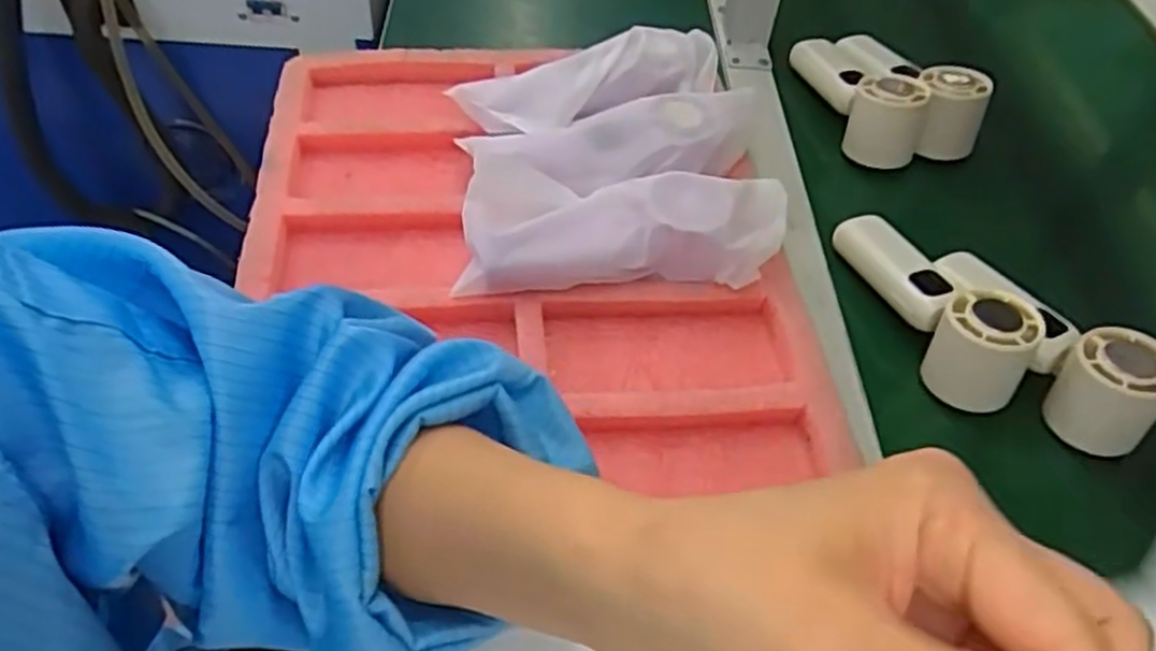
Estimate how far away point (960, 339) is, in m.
0.49
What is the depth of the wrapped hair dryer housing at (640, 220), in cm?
49.9
